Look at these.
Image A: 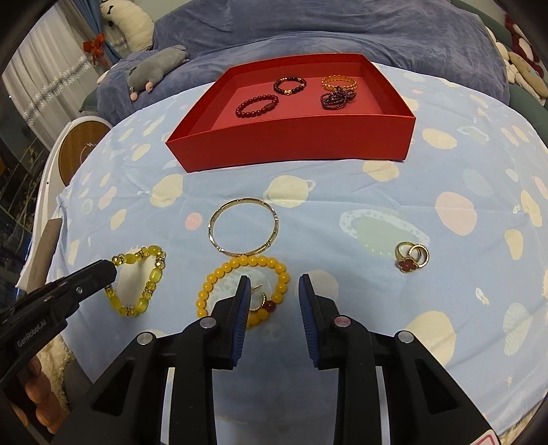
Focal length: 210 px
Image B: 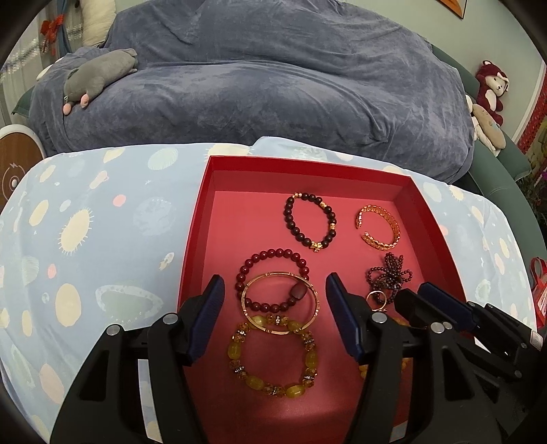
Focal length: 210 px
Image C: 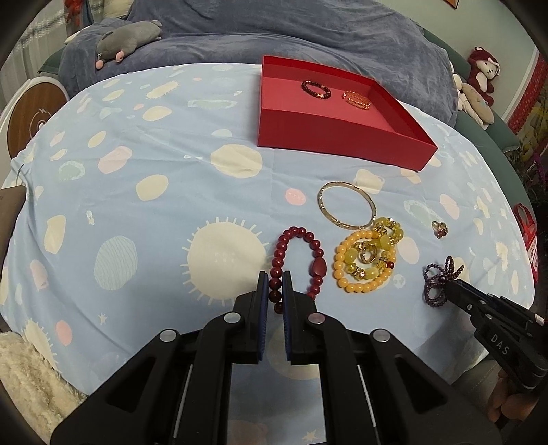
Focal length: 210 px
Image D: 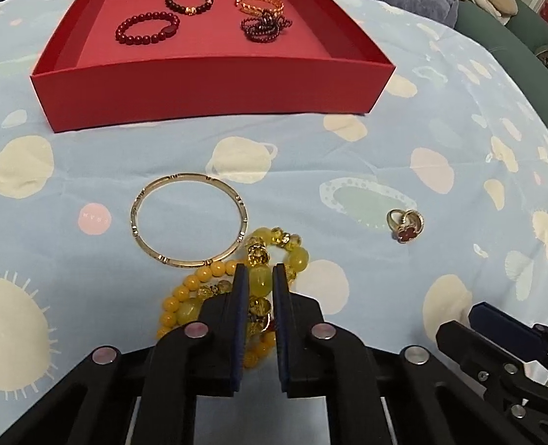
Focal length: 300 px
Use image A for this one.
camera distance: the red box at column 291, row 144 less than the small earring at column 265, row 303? No.
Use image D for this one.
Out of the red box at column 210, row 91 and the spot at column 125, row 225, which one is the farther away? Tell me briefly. Probably the red box at column 210, row 91.
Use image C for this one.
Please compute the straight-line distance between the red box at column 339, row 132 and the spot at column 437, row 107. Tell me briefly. Somewhere around 114.2 centimetres.
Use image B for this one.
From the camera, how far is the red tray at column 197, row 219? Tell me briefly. Close to 15.6 centimetres.
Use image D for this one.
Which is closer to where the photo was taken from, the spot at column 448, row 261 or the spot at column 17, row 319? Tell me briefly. Closer: the spot at column 17, row 319
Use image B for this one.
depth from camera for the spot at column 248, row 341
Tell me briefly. 14.3 centimetres.
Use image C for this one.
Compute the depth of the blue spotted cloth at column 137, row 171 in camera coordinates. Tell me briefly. Roughly 18.2 centimetres.
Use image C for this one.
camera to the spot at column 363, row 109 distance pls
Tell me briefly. Somewhere near 32.9 centimetres.
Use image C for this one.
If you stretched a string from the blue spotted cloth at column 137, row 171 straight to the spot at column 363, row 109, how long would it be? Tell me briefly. 37.8 centimetres or so.
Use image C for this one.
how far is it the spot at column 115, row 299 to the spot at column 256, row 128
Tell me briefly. Just about 23.3 centimetres.
